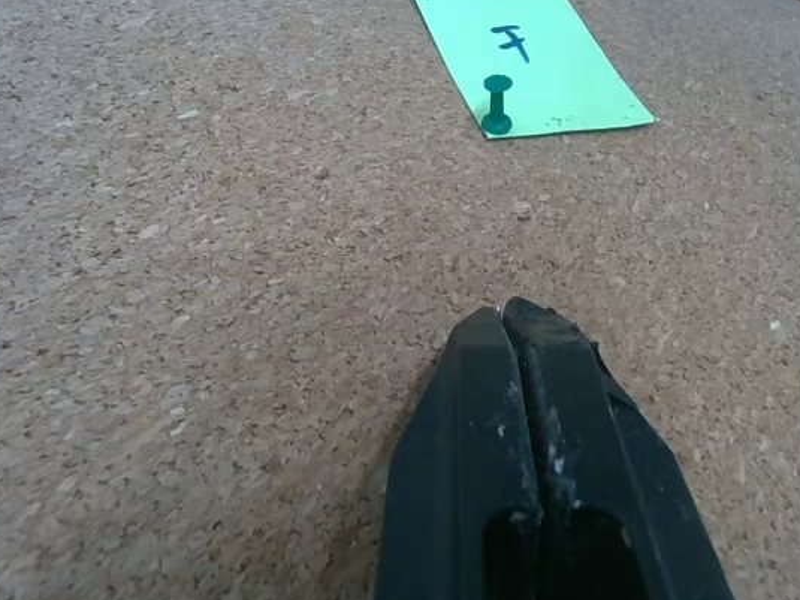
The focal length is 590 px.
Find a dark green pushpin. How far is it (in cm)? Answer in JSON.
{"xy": [497, 106], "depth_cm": 14.4}
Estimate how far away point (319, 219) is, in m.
0.12
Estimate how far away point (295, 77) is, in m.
0.14
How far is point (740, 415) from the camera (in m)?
0.10
